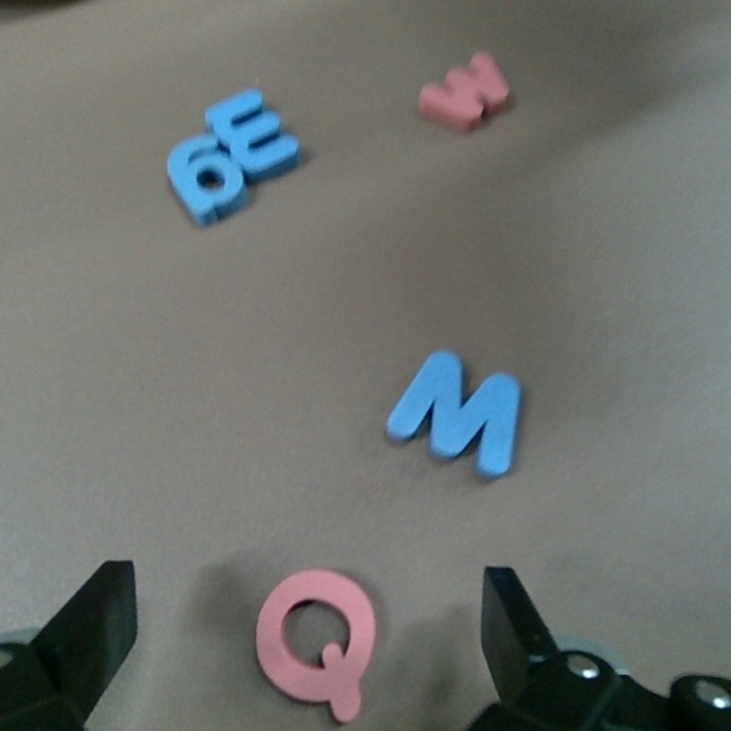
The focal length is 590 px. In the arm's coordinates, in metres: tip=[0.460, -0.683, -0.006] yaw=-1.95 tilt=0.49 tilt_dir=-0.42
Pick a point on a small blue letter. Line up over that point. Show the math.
Small blue letter: at (486, 419)
Going straight down, the gripper lands at: (310, 595)
Offset right in the picture ≈ 0.053 m
Offset up in the picture ≈ 0.049 m
Picture right, in the arm's axes = (cos(yaw), sin(yaw)) = (cos(-1.95), sin(-1.95)) = (-0.370, -0.929)
Picture up, in the arm's axes = (-sin(yaw), cos(yaw)) = (0.929, -0.370)
Move = offset right * picture right + offset up * picture up = 0.053 * (-0.370, -0.929) + 0.049 * (0.929, -0.370) = (0.026, -0.067) m
Target = tip + move = (0.460, -0.683) + (0.026, -0.067) = (0.486, -0.750) m
Distance to move = sqrt(0.026^2 + (-0.067)^2) = 0.072 m
Lined up before the move (within 0.02 m)? 0.072 >= 0.02, so no
